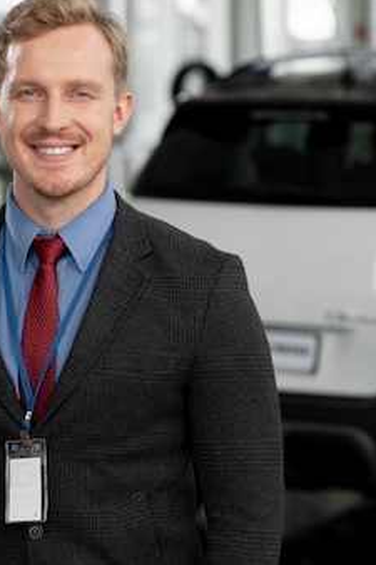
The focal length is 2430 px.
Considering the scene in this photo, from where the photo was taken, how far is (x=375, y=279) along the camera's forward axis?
25.6ft

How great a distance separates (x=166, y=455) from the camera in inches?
124

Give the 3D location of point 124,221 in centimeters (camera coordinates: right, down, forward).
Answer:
(-8, -8, 321)

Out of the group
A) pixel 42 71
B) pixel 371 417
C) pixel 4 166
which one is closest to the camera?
pixel 42 71

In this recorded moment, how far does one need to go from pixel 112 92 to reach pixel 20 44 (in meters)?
0.14

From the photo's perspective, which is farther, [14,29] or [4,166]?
[4,166]

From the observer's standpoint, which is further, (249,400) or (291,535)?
(291,535)

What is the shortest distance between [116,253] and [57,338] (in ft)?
0.44

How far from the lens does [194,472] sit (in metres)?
3.22

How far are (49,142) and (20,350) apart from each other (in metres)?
0.27

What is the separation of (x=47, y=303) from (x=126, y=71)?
0.32 m

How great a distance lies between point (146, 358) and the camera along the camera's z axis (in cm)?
306

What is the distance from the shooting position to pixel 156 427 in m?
3.11

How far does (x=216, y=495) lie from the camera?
10.2 ft

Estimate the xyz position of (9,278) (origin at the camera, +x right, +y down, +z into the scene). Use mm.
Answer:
(-236, -6, 3205)

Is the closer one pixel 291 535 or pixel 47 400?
pixel 47 400

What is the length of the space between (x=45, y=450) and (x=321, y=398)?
190 inches

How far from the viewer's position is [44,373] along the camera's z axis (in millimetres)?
3099

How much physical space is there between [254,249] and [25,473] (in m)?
5.07

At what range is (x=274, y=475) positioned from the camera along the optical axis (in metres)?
3.14

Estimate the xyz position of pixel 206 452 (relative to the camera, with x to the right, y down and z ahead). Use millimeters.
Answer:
(24, 217, 3108)

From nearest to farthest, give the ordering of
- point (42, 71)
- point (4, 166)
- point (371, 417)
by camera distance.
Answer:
point (42, 71)
point (371, 417)
point (4, 166)

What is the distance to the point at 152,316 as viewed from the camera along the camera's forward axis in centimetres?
308
